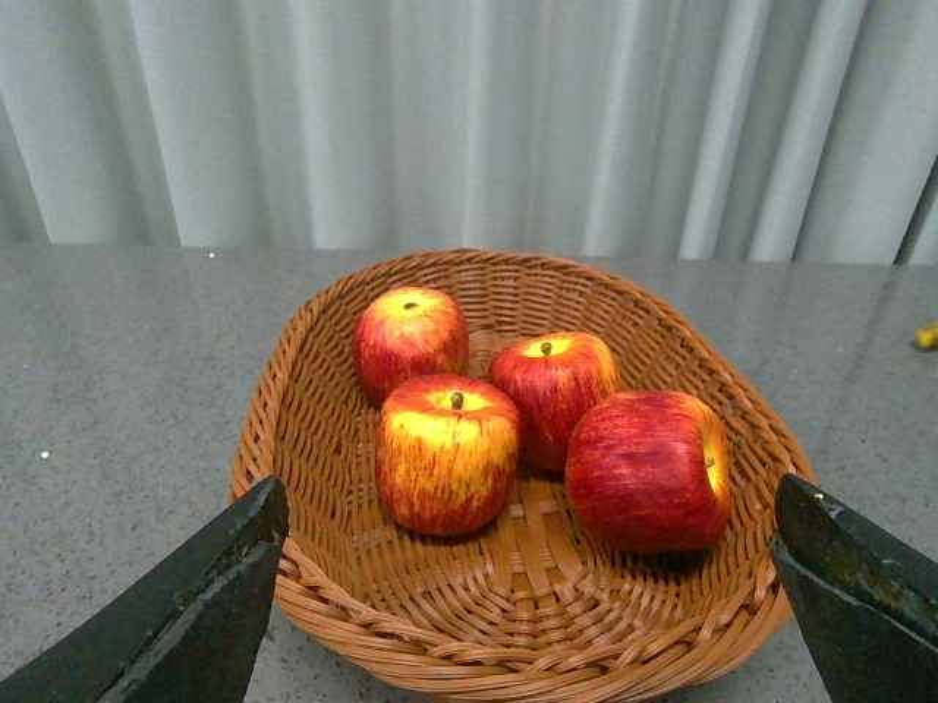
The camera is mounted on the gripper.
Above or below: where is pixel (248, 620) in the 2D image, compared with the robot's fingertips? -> below
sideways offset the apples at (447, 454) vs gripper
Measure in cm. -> 1.7 to the left
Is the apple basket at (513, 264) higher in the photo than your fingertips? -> yes
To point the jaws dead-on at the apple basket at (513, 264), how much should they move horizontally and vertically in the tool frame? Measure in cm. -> 2.6 to the right, then 9.1 down
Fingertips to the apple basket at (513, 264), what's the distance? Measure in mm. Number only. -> 359
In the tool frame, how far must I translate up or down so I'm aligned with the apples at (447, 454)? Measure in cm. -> 8.6 down
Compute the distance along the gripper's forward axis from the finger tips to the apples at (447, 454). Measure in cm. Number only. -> 11.4
